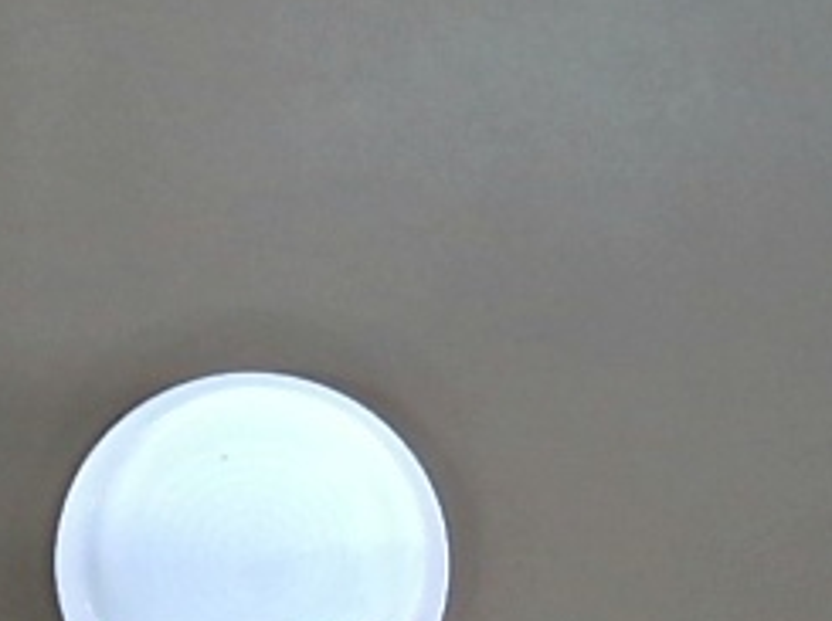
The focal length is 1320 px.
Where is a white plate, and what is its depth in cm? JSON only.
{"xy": [249, 514], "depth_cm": 62.9}
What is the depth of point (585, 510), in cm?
62.9
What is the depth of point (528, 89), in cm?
60.7
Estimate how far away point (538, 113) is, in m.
0.608
